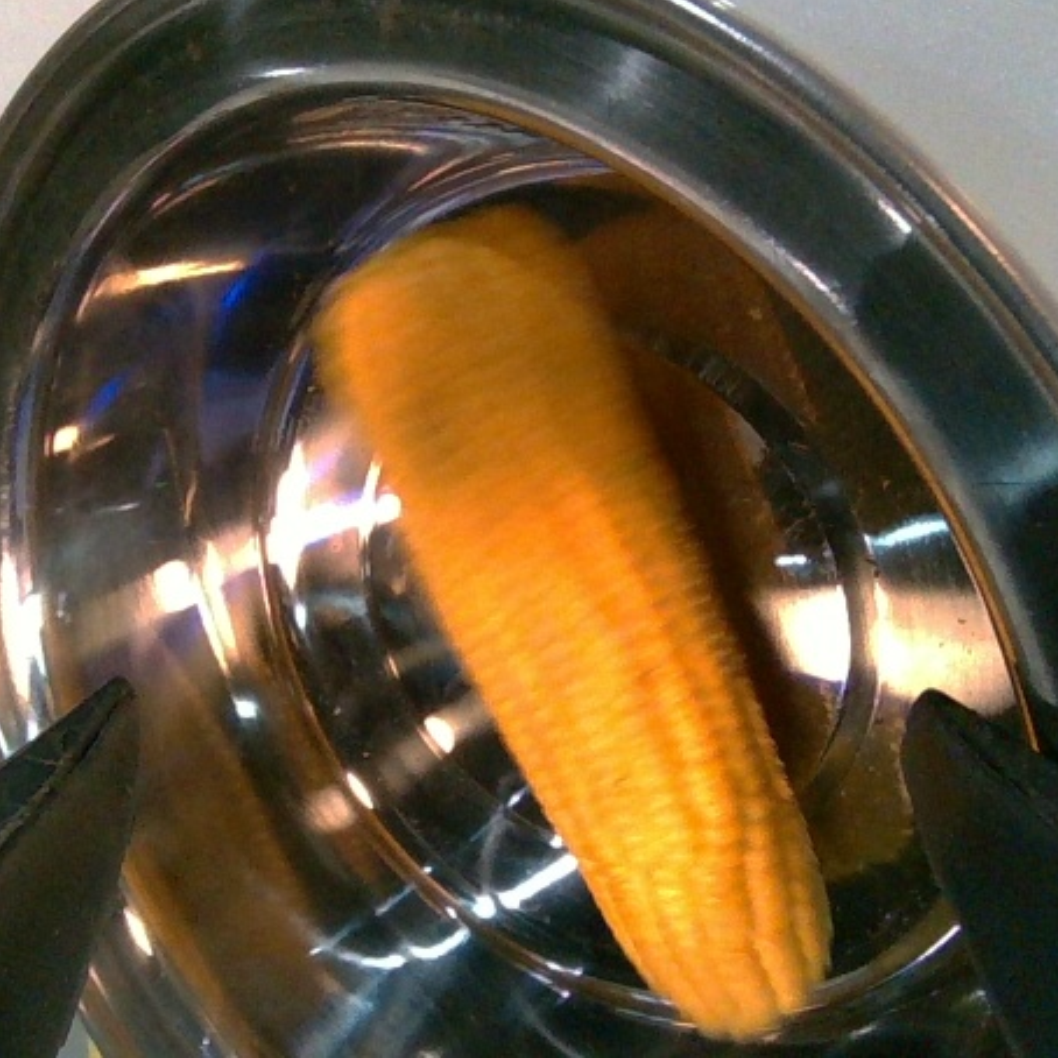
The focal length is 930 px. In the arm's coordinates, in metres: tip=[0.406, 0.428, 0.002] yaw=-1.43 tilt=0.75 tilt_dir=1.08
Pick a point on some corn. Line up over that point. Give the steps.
Corn: pixel (586, 642)
Where the gripper would land: (791, 587)
Offset right in the image ≈ -0.021 m
Offset up in the image ≈ -0.006 m
Image right, in the arm's axes = (cos(yaw), sin(yaw)) = (cos(-1.43), sin(-1.43)) = (0.140, -0.990)
Image up, in the arm's axes = (-sin(yaw), cos(yaw)) = (0.990, 0.140)
Move = offset right * image right + offset up * image up = -0.021 * (0.140, -0.990) + (-0.006) * (0.990, 0.140) = (-0.009, 0.020) m
Target = tip + move = (0.406, 0.428) + (-0.009, 0.020) = (0.397, 0.448) m
Distance to move = sqrt((-0.009)^2 + 0.020^2) = 0.022 m
Lined up before moving (within 0.02 m)? 0.022 >= 0.02, so no
